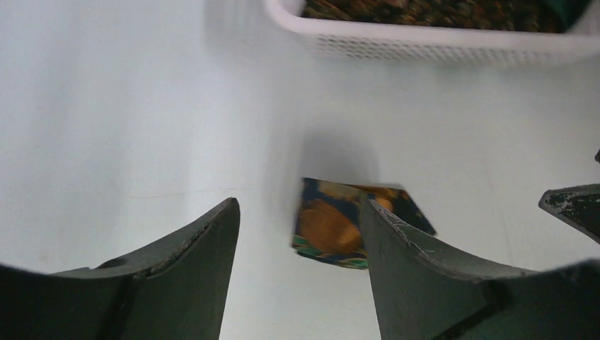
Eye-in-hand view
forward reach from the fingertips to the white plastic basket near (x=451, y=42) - 16.3 centimetres
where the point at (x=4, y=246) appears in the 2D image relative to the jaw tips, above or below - below
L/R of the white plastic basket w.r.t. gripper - right
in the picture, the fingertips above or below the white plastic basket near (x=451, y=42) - below
